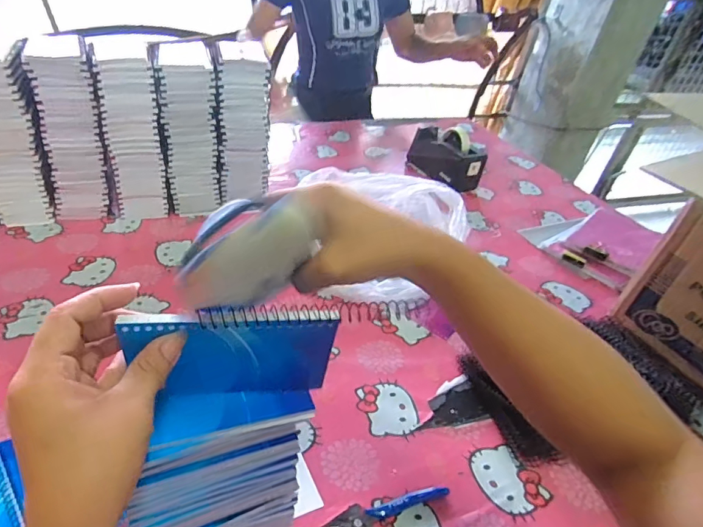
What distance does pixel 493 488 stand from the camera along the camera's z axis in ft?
1.675

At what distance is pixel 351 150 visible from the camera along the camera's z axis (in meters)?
1.282

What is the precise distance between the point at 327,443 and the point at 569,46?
216.6 cm

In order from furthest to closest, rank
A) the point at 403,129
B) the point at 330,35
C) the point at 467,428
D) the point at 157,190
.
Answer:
1. the point at 403,129
2. the point at 330,35
3. the point at 157,190
4. the point at 467,428

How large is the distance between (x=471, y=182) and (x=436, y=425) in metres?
0.705

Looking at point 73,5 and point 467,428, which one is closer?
point 467,428

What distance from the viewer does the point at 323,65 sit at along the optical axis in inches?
57.47

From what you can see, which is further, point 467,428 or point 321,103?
point 321,103

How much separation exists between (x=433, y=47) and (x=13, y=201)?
1369mm

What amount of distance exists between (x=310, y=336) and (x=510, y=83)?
8.147 feet

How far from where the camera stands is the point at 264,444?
1.076ft

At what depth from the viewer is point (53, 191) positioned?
2.486ft

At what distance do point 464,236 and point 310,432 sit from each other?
461mm

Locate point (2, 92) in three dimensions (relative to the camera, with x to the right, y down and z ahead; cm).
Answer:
(-54.1, -26.6, 63.8)

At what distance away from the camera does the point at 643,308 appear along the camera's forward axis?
0.747m

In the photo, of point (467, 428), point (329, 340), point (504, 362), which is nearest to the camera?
point (329, 340)

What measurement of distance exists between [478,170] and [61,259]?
0.902 metres

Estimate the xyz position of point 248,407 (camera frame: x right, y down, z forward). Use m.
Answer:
(-0.072, 0.100, 0.297)

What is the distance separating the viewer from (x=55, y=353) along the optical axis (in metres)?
0.199

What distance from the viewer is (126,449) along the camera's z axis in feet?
0.644

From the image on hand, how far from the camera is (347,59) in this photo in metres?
1.460

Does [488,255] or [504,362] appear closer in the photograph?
[504,362]

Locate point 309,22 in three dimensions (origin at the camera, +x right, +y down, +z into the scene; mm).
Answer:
(-140, -752, 1421)
